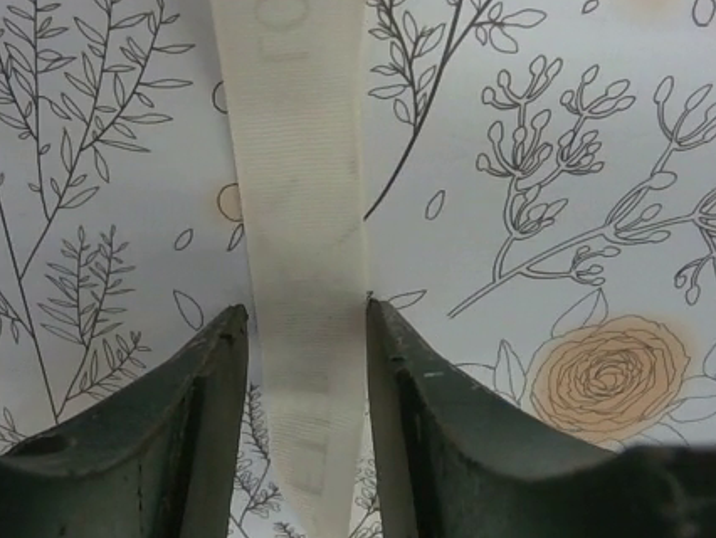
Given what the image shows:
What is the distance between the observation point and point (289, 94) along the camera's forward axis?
4.91 inches

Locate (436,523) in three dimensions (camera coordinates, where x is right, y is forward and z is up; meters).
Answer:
(0.008, 0.070, -0.026)

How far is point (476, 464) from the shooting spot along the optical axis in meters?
0.059

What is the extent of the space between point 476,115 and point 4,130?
93 millimetres

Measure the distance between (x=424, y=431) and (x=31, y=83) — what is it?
9.6 centimetres

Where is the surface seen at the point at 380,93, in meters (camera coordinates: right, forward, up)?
(0.004, 0.126, 0.034)

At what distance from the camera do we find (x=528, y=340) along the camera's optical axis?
0.161 metres

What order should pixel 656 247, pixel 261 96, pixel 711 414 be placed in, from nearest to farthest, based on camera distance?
1. pixel 261 96
2. pixel 656 247
3. pixel 711 414

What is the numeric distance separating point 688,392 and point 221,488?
4.91 inches

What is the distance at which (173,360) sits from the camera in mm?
107

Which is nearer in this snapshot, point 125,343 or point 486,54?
point 486,54

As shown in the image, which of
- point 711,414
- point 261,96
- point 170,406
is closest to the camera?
point 170,406

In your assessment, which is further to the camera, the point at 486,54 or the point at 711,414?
the point at 711,414

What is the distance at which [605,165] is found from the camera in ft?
0.456

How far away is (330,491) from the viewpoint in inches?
7.15

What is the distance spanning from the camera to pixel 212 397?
98 mm

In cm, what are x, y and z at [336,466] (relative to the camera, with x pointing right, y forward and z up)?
(-0.6, 17.7, -5.2)

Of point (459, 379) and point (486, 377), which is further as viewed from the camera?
point (486, 377)

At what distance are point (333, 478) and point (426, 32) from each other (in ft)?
0.383

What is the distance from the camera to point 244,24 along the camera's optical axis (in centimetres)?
11.7

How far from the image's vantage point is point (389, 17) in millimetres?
119

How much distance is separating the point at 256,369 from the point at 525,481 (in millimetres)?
118

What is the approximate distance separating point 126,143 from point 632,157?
10.3cm
